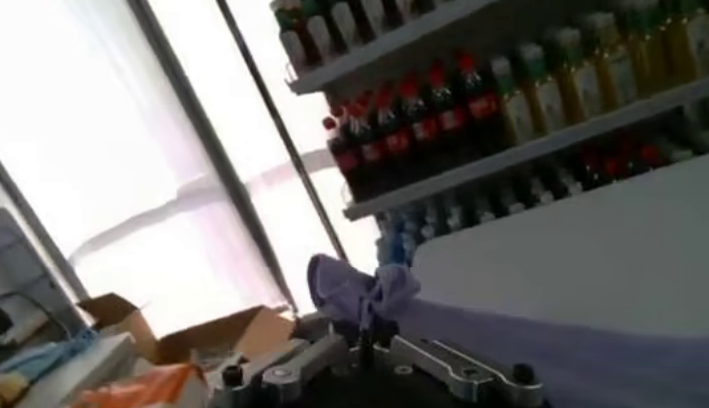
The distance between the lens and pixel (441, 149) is 1.11 m.
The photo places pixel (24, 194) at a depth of 2.22 m.
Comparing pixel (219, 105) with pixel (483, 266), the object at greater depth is pixel (219, 105).
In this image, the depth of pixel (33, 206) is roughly 2.24 m.
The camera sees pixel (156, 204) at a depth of 2.10 m.
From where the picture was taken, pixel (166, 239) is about 2.16 m away.
